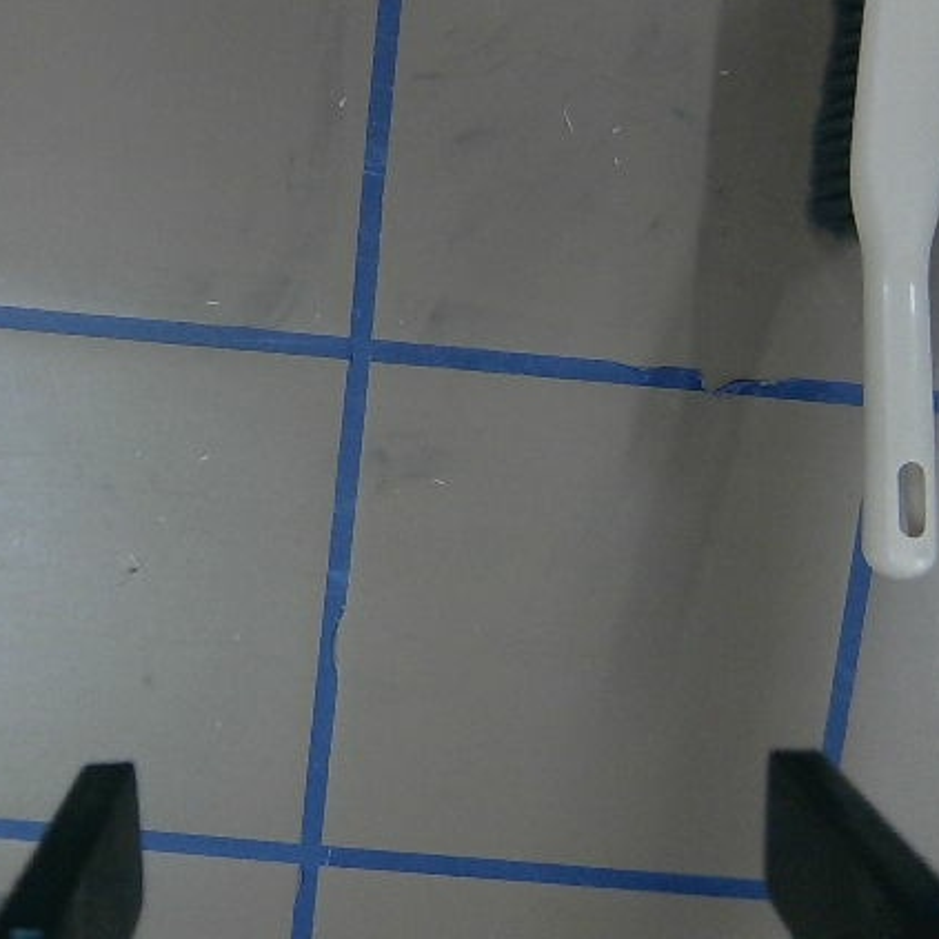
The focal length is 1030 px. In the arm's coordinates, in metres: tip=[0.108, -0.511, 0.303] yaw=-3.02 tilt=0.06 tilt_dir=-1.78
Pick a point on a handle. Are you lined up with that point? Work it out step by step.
Handle: at (900, 507)
Going straight down, the gripper lands at: (389, 504)
Gap right in the picture ≈ 0.183 m
Gap up in the picture ≈ 0.007 m
Picture right, in the arm's axes = (cos(yaw), sin(yaw)) = (cos(-3.02), sin(-3.02)) = (-0.993, -0.121)
Picture up, in the arm's axes = (-sin(yaw), cos(yaw)) = (0.121, -0.993)
Move = gap right × picture right + gap up × picture up = 0.183 × (-0.993, -0.121) + 0.007 × (0.121, -0.993) = (-0.181, -0.029) m
Goal = tip + move = (0.108, -0.511) + (-0.181, -0.029) = (-0.073, -0.540) m
Length of the move = √((-0.181)² + (-0.029)²) = 0.183 m
Lined up (within 0.02 m)? 0.183 ≥ 0.02, so no
